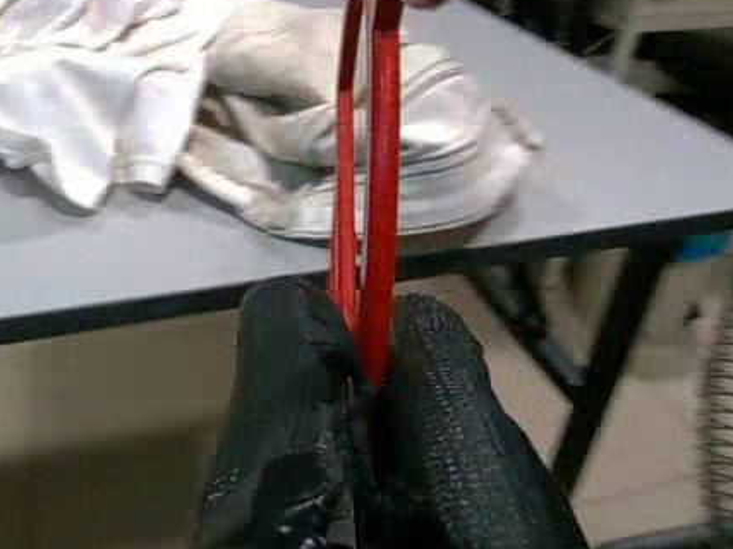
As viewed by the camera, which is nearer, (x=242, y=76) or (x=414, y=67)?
(x=414, y=67)

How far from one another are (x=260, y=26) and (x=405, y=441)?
46.0 cm

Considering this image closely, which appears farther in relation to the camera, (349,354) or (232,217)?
(232,217)

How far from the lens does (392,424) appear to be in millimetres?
69

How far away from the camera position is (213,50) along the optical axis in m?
0.449

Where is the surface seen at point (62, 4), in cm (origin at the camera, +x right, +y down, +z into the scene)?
(-20.7, -18.4, 45.2)

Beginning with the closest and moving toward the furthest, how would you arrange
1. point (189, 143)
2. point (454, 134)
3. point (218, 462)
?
point (218, 462), point (454, 134), point (189, 143)

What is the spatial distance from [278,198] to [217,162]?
52 mm

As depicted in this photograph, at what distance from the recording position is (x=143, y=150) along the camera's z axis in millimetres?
377

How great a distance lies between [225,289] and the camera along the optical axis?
1.083ft

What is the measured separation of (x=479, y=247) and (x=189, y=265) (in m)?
0.151

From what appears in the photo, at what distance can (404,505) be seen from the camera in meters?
0.062

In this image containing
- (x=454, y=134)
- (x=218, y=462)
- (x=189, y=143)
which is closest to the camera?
(x=218, y=462)

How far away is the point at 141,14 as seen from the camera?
0.479 meters

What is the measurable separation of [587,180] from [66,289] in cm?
32.0

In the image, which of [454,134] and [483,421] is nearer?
[483,421]

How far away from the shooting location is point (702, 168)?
1.602 feet

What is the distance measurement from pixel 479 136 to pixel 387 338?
274mm

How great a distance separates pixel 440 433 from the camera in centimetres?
6.5

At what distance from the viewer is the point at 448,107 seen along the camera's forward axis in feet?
1.111

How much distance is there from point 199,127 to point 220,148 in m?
0.018

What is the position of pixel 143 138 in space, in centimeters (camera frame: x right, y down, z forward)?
(-12.6, -7.6, 37.9)

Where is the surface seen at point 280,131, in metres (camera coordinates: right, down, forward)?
(-0.050, -0.081, 0.393)
